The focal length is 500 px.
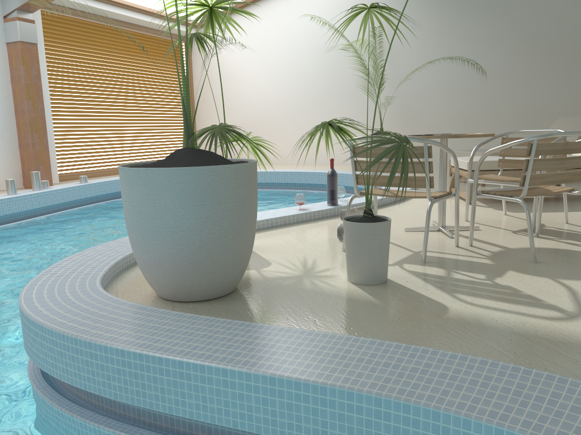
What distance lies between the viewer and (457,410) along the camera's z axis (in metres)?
1.26

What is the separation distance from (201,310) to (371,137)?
1089mm

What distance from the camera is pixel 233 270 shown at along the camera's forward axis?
236 cm

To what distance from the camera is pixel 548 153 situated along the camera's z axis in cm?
290

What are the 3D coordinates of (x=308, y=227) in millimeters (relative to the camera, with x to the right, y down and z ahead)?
(146, 81, 4099)

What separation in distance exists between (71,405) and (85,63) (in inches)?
350

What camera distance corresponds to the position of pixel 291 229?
4050 millimetres

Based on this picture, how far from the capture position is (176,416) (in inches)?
70.2

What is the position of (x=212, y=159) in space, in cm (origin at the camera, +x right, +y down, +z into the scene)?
(-36, -27, 232)

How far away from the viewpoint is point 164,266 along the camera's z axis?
7.38 ft

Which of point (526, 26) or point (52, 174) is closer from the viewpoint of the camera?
point (52, 174)

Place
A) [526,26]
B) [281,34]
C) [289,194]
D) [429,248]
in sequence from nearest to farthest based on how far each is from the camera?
[429,248]
[289,194]
[526,26]
[281,34]

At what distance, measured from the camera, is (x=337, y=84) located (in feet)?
34.7

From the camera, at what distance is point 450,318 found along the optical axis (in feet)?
6.82

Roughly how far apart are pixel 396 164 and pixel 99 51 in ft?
30.4

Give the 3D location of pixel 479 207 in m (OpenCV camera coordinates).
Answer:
(1.83, -0.10, 4.86)

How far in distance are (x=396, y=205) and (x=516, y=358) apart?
3477 mm

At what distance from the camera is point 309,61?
10758 millimetres

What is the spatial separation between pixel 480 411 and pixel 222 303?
1343 mm

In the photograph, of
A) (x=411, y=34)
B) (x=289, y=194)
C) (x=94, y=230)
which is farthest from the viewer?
(x=411, y=34)

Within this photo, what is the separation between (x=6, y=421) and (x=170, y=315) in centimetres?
71

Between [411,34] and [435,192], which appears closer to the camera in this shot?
[435,192]

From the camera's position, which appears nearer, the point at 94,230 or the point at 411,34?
the point at 94,230
